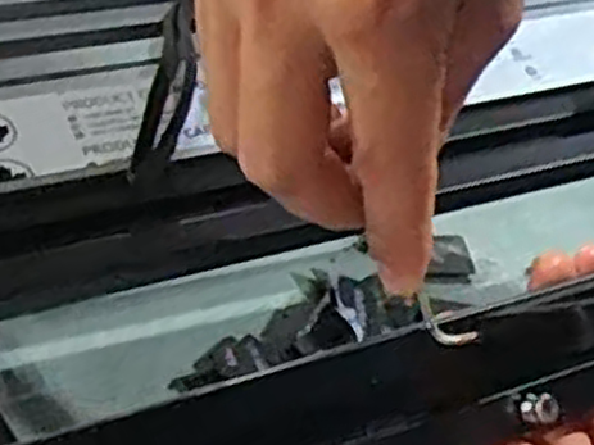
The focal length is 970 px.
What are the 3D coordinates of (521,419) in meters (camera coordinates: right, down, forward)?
(0.064, 0.056, 0.282)

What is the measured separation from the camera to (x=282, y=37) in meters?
0.230

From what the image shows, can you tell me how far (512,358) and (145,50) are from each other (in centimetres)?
18.5

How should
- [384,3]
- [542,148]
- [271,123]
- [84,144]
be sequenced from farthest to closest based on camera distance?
[542,148]
[84,144]
[271,123]
[384,3]

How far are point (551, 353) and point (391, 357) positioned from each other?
5.0cm

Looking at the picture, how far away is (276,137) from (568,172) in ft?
0.569

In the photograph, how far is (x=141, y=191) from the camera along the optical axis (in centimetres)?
31.6

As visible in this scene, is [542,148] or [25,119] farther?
[542,148]

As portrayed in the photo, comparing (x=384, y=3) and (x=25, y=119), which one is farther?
(x=25, y=119)

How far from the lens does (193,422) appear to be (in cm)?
24.3

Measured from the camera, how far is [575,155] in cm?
38.0

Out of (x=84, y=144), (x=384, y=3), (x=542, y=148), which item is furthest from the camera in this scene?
(x=542, y=148)

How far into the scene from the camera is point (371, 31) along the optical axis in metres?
0.217

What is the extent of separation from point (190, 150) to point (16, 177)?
0.198 ft

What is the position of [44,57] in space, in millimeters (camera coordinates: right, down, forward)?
(-96, -63, 363)

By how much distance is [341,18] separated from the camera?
0.706ft

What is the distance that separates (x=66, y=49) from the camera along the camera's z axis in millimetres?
368

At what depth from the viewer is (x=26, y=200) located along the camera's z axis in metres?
0.303

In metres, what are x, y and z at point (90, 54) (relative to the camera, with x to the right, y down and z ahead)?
(-0.079, -0.064, 0.369)

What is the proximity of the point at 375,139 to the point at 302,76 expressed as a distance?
0.023 m

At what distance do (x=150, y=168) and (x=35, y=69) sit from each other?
0.240 feet

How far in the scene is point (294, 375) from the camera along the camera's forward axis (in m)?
0.256

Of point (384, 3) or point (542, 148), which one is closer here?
point (384, 3)
